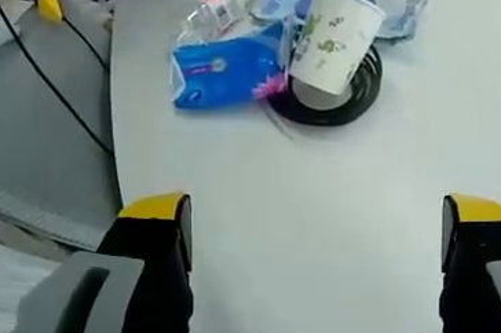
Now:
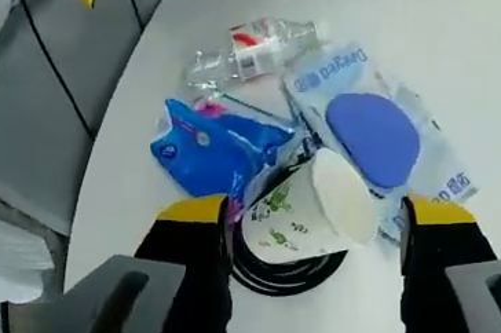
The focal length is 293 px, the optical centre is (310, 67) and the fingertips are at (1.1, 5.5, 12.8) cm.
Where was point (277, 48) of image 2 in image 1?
out of view
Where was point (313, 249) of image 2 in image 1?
[355, 36]
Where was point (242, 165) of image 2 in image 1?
[262, 51]
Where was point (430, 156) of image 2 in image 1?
out of view
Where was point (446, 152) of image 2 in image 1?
out of view
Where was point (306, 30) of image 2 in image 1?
out of view
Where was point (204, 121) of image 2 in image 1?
[215, 48]
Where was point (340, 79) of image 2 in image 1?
out of view
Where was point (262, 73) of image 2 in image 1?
[233, 20]
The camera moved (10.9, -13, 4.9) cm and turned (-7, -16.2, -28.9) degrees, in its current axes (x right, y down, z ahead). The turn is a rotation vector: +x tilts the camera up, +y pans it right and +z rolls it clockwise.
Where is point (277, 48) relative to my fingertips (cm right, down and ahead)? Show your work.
In image 1: out of view, so can't triangulate
Estimated depth ≈ 31.2 cm
Right of the camera = (x − centre x) × depth / focal length = (277 − 310) × 31.2 / 293 = -3.5 cm
Down from the camera = (y − centre y) × depth / focal length = (48 − 67) × 31.2 / 293 = -2.0 cm
Offset = (right, down, depth) − fingertips = (-3.5, -2.0, 31.2) − (1.1, 5.5, 12.8) = (-4.6, -7.5, 18.4) cm
Between the fingers? no
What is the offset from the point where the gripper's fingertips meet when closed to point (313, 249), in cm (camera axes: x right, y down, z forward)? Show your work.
In image 1: (355, 36)
Lens distortion: too large to triangulate
Estimated depth ≈ 16.1 cm
Right of the camera ≈ 0.1 cm
Down from the camera ≈ 11.7 cm
Offset = (right, down, depth) − fingertips = (0.1, 11.7, 16.1) − (1.1, 5.5, 12.8) = (-1.0, 6.2, 3.3) cm
Between the fingers? no
